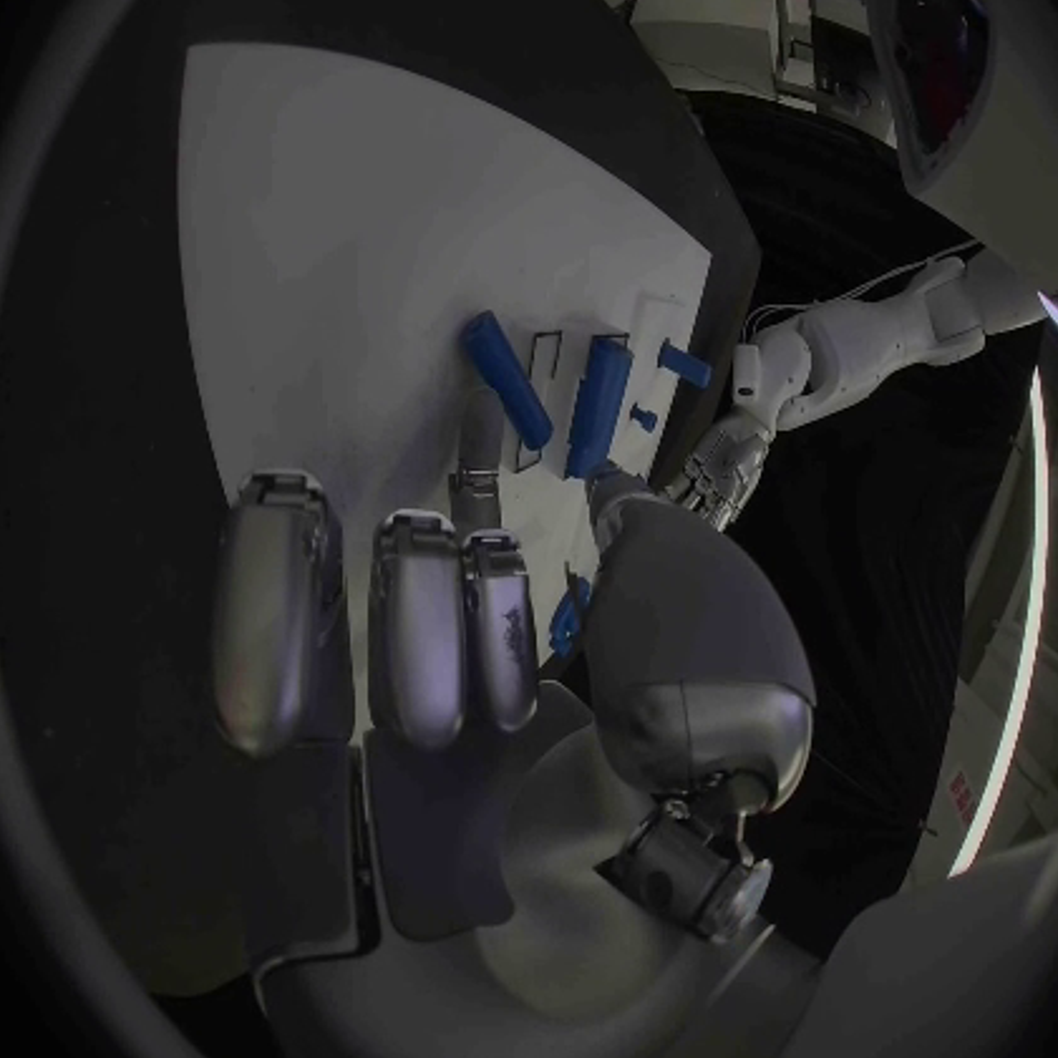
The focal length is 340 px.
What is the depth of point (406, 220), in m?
0.089
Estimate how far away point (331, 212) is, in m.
0.071
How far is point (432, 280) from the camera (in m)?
0.105
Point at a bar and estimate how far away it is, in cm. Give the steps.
Location: (505, 379)
Edges: (472, 320), (540, 446)
Span in pixels = sqrt((540 - 472)**2 + (446 - 320)**2) = 143 px
Real span ~ 5.4 cm
Depth = focal length * real span / span in pixels = 340 * 5.4 / 143 = 12.8 cm
